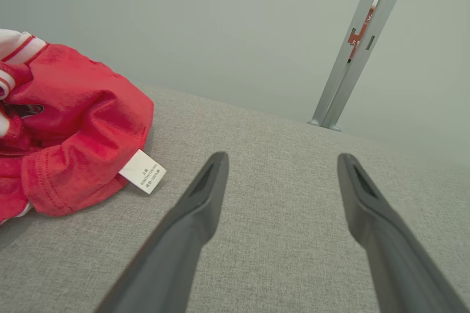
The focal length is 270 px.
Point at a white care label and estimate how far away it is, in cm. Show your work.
Position in the image: (142, 170)
Opposite edges: (128, 160), (158, 183)
Apparent size = sqrt((158 - 128)**2 + (183 - 160)**2) = 38 px
Real size ~ 3.1 cm
Distance = focal length * real size / apparent size = 270 * 3.1 / 38 = 22.0 cm
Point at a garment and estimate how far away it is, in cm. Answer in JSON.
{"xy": [36, 119], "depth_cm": 21.3}
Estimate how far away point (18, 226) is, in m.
0.188
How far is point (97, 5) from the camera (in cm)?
61.3
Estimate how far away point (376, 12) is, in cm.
62.8
